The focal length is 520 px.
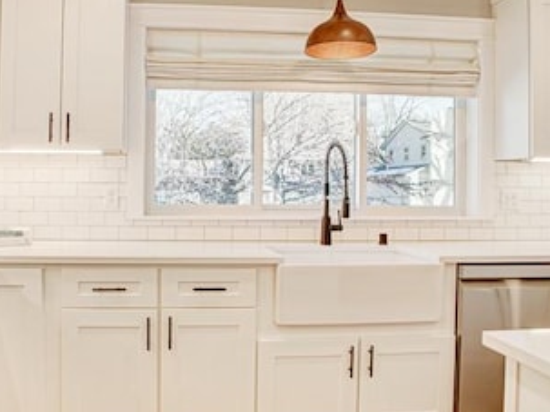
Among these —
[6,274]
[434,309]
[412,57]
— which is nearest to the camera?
[6,274]

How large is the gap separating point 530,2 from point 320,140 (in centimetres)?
128

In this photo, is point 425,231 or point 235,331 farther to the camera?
point 425,231

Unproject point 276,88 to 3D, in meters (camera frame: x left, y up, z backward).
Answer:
(0.01, 0.65, -2.88)

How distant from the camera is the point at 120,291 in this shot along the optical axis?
2.19 meters

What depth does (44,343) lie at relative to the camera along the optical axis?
83.5 inches

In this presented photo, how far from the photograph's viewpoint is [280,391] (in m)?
2.38

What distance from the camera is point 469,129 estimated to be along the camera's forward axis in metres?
3.28

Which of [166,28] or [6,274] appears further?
[166,28]

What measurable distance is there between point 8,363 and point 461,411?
80.0 inches

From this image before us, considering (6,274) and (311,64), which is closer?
(6,274)

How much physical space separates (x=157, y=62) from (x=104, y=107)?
49cm

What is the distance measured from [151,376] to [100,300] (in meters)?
0.39

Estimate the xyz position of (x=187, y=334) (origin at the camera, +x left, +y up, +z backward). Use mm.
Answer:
(389, -553, -2263)

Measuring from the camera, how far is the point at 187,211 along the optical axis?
2.88 m

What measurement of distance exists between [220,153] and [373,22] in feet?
3.68

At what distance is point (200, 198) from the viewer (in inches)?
115

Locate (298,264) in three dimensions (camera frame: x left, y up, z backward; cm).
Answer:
(-9, -25, -237)

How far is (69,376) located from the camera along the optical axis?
216cm

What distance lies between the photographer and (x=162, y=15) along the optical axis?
271cm

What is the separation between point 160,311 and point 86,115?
0.97 metres

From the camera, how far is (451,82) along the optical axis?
10.2 ft

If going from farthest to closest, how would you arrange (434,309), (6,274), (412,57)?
(412,57), (434,309), (6,274)
